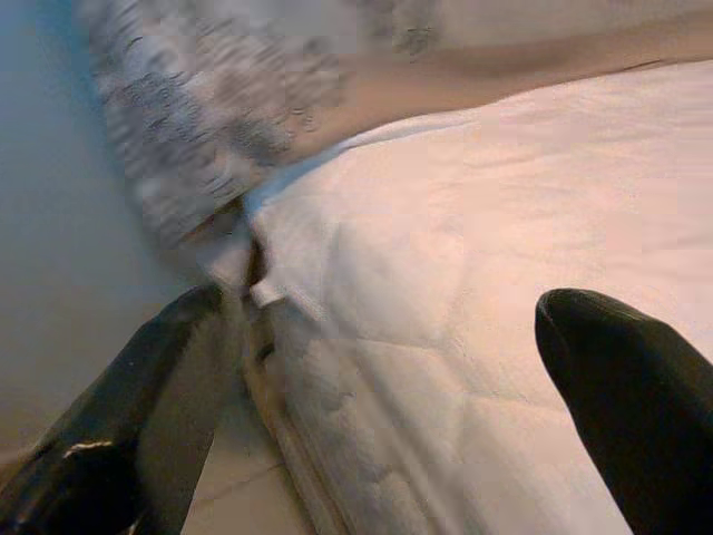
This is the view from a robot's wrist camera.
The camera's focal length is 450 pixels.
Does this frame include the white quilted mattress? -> Yes.
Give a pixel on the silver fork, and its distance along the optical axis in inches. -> Not in frame.
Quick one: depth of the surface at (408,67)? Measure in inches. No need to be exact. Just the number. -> 19
